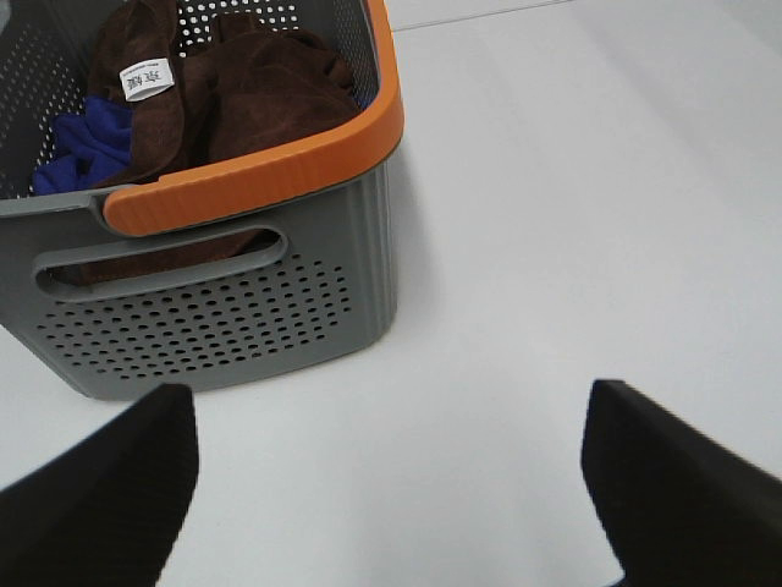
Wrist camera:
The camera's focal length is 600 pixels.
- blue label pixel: Can't see any blue label
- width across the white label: 34 mm
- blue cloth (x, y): (80, 147)
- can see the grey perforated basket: Yes
